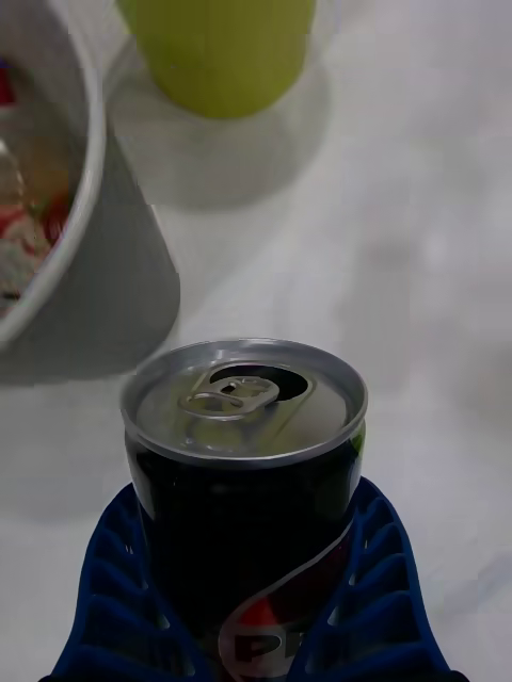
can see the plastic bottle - no
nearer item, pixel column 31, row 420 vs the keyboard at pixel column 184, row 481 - not in this picture
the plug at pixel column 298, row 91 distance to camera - no plug in this image
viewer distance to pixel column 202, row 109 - 15.3 inches
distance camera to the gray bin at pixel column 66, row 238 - 5.9 inches
